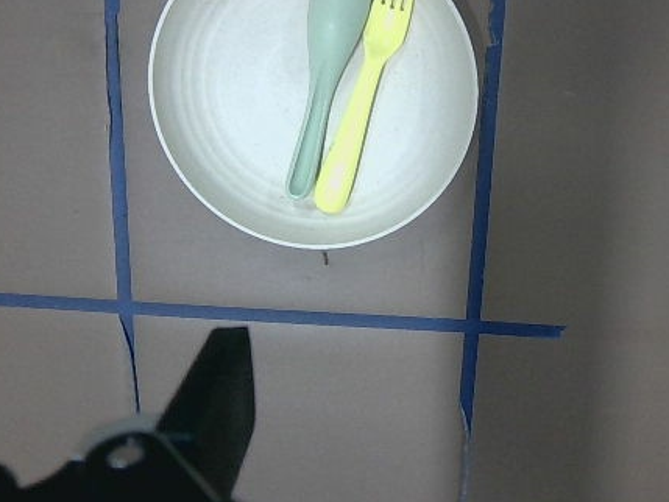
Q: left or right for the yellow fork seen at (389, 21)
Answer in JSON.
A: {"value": "left"}
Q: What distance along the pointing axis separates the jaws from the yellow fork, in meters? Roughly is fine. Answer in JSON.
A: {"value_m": 0.29}
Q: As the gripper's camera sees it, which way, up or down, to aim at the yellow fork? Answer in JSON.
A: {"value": "up"}
